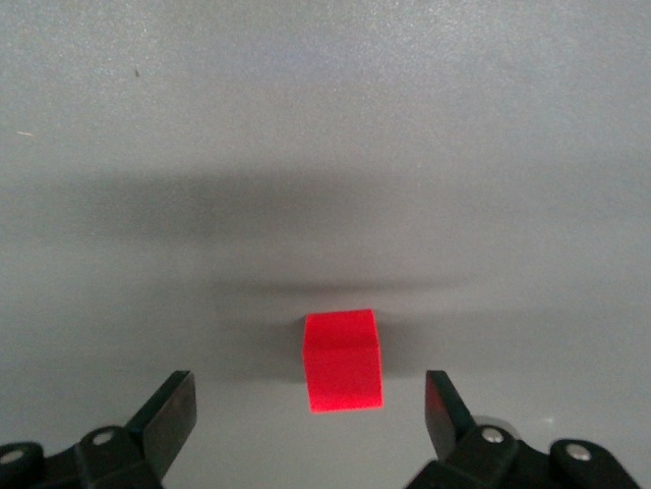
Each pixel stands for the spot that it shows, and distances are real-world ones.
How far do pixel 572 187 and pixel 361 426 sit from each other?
0.558 ft

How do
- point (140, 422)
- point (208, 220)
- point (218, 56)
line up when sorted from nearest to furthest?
point (140, 422) → point (218, 56) → point (208, 220)

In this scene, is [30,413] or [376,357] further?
[30,413]

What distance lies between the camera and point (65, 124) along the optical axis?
17.5cm

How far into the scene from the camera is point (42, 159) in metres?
0.179

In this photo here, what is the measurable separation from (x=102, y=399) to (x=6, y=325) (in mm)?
63

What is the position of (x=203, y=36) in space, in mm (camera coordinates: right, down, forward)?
(-52, -88, 165)

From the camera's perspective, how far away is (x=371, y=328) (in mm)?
190

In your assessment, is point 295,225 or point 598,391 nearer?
point 295,225

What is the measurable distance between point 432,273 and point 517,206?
5.2cm

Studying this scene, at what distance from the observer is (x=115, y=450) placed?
10.1cm

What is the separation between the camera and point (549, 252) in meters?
0.197

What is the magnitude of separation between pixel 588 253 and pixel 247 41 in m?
0.191

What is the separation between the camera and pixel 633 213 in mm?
191

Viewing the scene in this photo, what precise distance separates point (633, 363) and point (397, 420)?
0.444 feet

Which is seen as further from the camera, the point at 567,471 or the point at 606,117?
the point at 606,117

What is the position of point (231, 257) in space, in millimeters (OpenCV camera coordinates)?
(-48, 6, 196)

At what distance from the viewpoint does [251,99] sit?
17.3 centimetres

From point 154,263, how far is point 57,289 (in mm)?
54

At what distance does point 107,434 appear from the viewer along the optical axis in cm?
10.8

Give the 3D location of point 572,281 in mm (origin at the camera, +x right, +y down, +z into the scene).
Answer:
(126, 18, 202)

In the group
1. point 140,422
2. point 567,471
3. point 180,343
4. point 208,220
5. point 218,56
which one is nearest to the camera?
point 567,471

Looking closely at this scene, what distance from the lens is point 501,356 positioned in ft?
0.706
